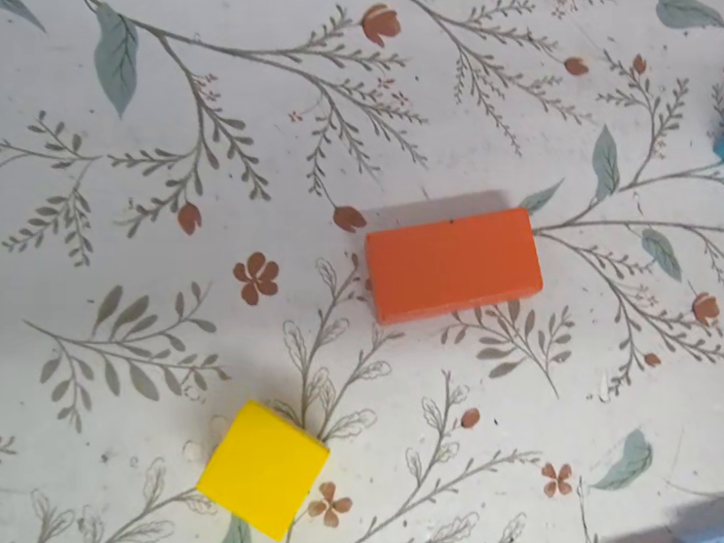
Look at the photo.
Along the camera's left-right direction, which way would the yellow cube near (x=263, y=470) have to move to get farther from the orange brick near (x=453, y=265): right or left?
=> Left
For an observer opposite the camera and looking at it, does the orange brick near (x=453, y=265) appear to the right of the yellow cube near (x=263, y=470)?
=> No
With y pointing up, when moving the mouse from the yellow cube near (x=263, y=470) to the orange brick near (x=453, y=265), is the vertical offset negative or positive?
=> Positive
